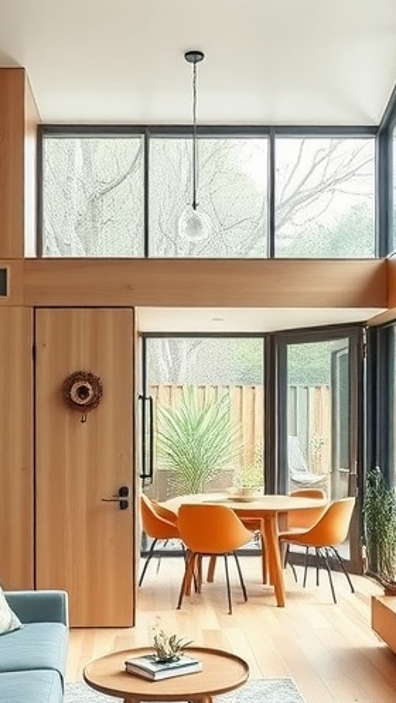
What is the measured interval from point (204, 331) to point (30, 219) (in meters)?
2.34

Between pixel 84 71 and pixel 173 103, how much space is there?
31.1 inches

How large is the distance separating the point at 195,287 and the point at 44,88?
66.9 inches

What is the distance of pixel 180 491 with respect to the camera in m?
8.61

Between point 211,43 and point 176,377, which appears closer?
point 211,43

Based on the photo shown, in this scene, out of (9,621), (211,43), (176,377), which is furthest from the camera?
(176,377)

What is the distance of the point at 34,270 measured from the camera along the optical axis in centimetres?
597

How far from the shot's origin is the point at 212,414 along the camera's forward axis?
854cm

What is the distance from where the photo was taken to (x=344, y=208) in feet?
23.1

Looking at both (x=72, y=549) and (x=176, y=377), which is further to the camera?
(x=176, y=377)

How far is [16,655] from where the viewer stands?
357 centimetres

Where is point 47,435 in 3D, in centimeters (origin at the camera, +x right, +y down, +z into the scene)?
(-96, 54, 592)

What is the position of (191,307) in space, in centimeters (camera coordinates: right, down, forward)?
(-4, -29, 628)

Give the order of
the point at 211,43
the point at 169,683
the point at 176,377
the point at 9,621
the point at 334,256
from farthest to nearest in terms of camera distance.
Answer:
the point at 176,377 → the point at 334,256 → the point at 211,43 → the point at 9,621 → the point at 169,683

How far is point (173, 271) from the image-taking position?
6206 millimetres

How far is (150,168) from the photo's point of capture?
6.99 m

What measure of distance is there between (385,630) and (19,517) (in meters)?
2.33

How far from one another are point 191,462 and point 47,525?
9.25 ft

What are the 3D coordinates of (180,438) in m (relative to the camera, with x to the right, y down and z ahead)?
(-0.16, 0.80, 8.58)

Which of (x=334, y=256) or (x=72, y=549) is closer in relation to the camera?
(x=72, y=549)

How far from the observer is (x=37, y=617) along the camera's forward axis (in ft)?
14.1

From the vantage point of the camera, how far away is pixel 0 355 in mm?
5913

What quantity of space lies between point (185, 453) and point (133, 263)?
286 cm
